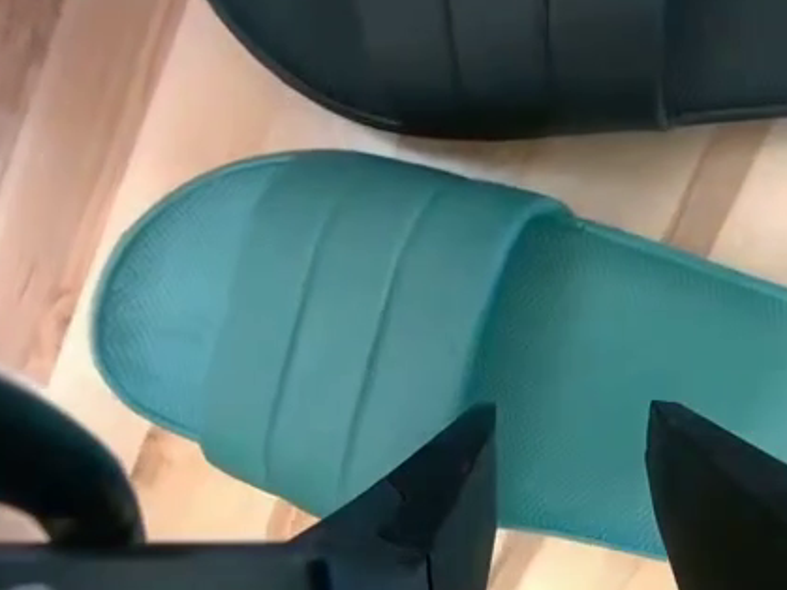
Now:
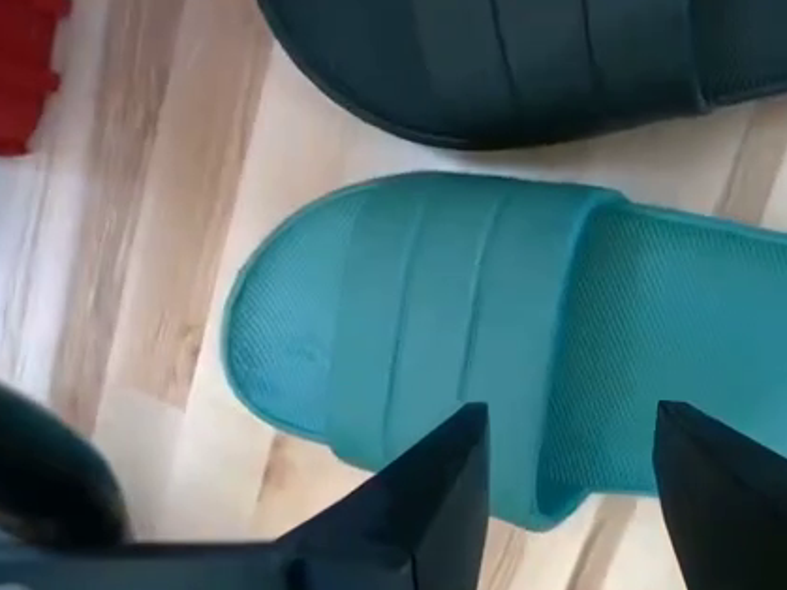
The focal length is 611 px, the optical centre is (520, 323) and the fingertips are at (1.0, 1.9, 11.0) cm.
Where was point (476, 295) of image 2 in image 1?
[389, 294]
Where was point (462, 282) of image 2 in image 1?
[376, 278]
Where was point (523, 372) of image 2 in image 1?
[434, 387]
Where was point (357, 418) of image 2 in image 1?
[238, 417]
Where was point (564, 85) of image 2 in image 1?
[513, 78]
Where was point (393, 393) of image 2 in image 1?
[282, 394]
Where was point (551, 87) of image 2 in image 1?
[499, 78]
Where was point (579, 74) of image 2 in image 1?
[531, 68]
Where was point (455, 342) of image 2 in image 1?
[360, 345]
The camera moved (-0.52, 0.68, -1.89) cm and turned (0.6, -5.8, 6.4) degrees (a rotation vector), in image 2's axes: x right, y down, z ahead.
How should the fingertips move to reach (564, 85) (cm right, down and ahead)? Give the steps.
Same point in image 1: (513, 78)
Lens distortion: small
Without the rotation = (513, 78) rotated by (-0.6, 5.8, -6.4) degrees = (548, 84)
Shift in x = 548 − 564 = -16 px
Pixels from centre = 548 − 520 = 28 px
Depth = (focal length × move right − pixels from centre × move ahead) ÷ shift = (611 × (-0.52) − 28 × (-1.89)) ÷ (-16) = (-317.72 − (-52.92)) ÷ (-16) = -264.8 ÷ (-16) = 16.6 cm
Right of the camera = (x − centre x) × depth ÷ focal length = (564 − 520) × 16.6 ÷ 611 = 1.2 cm
Down from the camera = (y − centre y) × depth ÷ focal length = (85 − 323) × 16.6 ÷ 611 = -6.5 cm
Offset = (right, down, depth) − fingertips = (1.2, -6.5, 16.6) − (1.0, 1.9, 11.0) = (0.2, -8.4, 5.6) cm
Between the fingers? no
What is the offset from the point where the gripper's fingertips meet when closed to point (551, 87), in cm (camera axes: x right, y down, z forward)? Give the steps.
Same point in image 1: (499, 78)
Lens distortion: small
Without the rotation = (499, 78) rotated by (-0.6, 5.8, -6.4) degrees = (534, 86)
Shift in x = 534 − 551 = -17 px
Pixels from centre = 534 − 520 = 14 px
Depth = (focal length × move right − pixels from centre × move ahead) ÷ shift = (611 × (-0.52) − 14 × (-1.89)) ÷ (-17) = (-317.72 − (-26.46)) ÷ (-17) = -291.26 ÷ (-17) = 17.1 cm
Right of the camera = (x − centre x) × depth ÷ focal length = (551 − 520) × 17.1 ÷ 611 = 0.9 cm
Down from the camera = (y − centre y) × depth ÷ focal length = (87 − 323) × 17.1 ÷ 611 = -6.6 cm
Offset = (right, down, depth) − fingertips = (0.9, -6.6, 17.1) − (1.0, 1.9, 11.0) = (-0.1, -8.5, 6.1) cm
Between the fingers? no
